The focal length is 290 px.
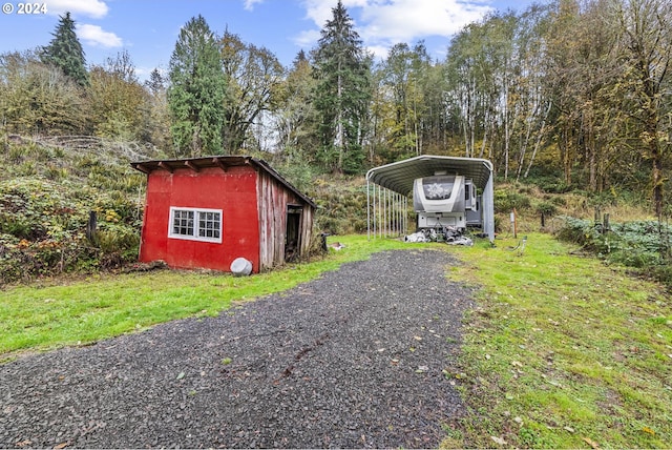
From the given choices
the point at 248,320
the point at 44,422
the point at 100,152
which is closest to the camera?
the point at 44,422

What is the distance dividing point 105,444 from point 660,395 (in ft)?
13.3

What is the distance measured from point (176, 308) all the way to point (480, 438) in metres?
4.09

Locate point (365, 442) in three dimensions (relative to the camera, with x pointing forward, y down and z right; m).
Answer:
(1.79, 1.35, 0.19)

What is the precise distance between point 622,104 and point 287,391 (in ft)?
52.4

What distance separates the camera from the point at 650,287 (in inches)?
202

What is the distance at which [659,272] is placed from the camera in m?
5.49

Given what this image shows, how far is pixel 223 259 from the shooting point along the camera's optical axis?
7.12m

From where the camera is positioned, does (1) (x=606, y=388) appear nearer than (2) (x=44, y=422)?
No

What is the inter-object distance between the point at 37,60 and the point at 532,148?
36.4m

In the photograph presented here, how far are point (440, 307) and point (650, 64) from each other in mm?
11515

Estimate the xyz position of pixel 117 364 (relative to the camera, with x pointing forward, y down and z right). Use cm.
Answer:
(268, 130, -204)

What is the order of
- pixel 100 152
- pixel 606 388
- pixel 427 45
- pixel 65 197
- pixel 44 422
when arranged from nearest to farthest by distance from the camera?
pixel 44 422 → pixel 606 388 → pixel 65 197 → pixel 100 152 → pixel 427 45

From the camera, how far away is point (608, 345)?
316 cm

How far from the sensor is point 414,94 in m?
24.2

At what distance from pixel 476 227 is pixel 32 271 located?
1716 cm

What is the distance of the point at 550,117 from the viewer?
19906mm

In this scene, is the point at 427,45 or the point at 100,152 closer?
the point at 100,152

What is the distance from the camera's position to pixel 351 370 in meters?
2.58

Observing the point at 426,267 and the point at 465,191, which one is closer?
the point at 426,267

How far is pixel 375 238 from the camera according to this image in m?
12.5

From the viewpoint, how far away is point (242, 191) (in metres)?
7.00

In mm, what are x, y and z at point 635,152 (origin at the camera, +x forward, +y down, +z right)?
(12758, -3197, 13326)
